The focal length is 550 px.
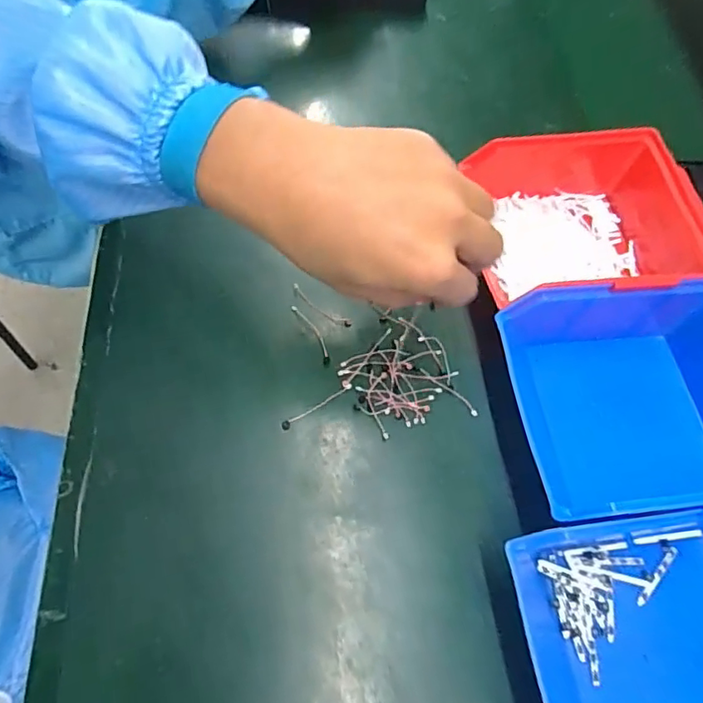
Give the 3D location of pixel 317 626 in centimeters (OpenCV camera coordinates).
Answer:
(-1.8, 14.1, 29.7)

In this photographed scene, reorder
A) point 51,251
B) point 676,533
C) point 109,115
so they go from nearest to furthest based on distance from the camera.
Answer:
point 109,115
point 676,533
point 51,251

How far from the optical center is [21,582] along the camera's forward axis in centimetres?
38.0

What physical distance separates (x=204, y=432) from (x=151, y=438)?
0.031 meters

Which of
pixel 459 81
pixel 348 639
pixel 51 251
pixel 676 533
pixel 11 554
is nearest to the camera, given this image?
pixel 348 639

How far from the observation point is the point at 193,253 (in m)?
0.373

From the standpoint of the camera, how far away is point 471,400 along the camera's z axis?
0.354 metres

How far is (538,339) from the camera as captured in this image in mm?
362

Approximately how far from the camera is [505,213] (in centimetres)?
39.1

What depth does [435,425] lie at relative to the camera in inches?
13.61

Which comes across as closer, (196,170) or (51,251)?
(196,170)

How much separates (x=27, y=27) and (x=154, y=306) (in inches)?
6.84

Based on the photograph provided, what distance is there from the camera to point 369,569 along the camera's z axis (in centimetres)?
31.1

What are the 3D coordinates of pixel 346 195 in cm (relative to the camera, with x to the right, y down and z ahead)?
(-0.2, -6.7, 23.0)

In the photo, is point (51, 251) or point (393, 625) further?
point (51, 251)

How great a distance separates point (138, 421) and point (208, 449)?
4.7cm

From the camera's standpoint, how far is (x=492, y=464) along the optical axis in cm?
33.9

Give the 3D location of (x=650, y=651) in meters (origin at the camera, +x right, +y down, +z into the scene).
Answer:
(0.154, 0.155, 0.310)

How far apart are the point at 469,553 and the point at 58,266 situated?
586 mm

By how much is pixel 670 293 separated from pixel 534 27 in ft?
1.038

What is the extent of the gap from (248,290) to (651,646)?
1.001ft

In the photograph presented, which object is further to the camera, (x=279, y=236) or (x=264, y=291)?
(x=264, y=291)

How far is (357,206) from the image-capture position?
0.757ft
